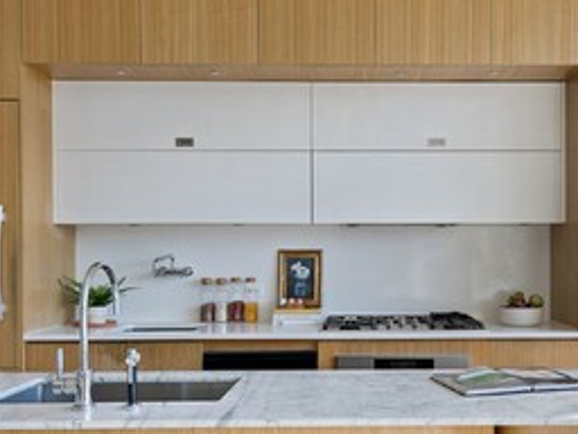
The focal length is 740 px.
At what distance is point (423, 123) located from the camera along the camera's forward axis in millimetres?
3531

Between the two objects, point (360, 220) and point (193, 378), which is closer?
point (193, 378)

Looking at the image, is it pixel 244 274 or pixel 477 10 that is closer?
pixel 477 10

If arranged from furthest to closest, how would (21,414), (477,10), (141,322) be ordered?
(141,322)
(477,10)
(21,414)

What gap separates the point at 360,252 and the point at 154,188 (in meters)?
1.10

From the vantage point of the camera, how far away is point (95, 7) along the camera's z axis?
3423 mm

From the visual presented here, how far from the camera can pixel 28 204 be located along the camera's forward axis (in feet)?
11.3

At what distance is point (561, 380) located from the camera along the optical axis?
1953mm

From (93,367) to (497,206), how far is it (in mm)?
2009

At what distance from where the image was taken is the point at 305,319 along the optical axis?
371 cm

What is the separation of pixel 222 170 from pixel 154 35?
0.67 meters

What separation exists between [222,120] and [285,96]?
0.32m

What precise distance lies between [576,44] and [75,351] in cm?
262

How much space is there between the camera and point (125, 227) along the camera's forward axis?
3.99 meters

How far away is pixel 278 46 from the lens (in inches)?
133

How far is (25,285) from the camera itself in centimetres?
340

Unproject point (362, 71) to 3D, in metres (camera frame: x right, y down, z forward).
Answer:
(0.35, -0.67, 3.44)

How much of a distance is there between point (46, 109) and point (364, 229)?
1.65 metres

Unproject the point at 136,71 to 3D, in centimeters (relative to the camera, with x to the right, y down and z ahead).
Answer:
(-68, -66, 354)

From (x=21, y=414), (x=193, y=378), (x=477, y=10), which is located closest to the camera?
(x=21, y=414)

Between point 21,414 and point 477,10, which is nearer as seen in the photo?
point 21,414

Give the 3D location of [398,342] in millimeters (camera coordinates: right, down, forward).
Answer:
(495, 561, 3245)

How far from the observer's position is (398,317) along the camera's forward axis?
12.2 feet
